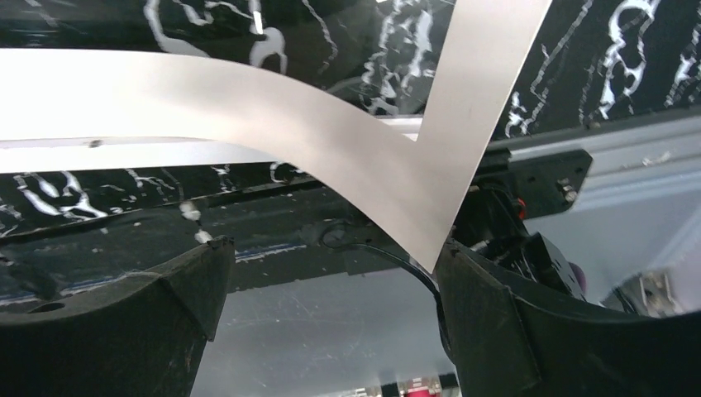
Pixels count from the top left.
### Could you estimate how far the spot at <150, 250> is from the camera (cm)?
30.9 cm.

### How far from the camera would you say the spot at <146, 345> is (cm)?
8.4 cm.

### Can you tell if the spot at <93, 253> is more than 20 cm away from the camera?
Yes.

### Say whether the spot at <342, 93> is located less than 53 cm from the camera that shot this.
Yes.

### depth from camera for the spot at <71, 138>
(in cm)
20.2 cm.

